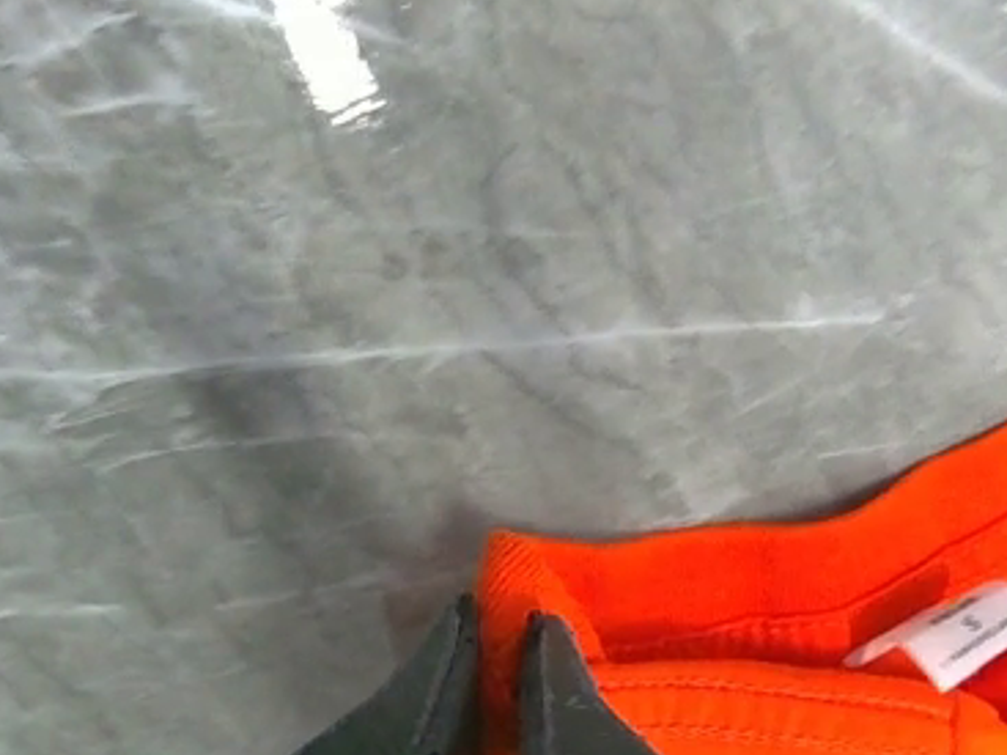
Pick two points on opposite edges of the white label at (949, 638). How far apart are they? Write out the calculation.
Real size ≈ 1.3 cm
Endpoints: (934, 611), (970, 676)
Size in pixels = √((970 - 934)² + (676 - 611)²) = 74 px
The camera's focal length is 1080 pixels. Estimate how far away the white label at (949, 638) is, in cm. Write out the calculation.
Distance = focal length · real size / size in pixels = 1080 · 1.3 / 74 = 19.0 cm
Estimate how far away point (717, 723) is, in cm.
18.3
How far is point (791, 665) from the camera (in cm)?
19.5
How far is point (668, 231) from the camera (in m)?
0.164
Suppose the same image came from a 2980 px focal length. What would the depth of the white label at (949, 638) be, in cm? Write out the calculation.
Distance = focal length · real size / size in pixels = 2980 · 1.3 / 74 = 52.4 cm
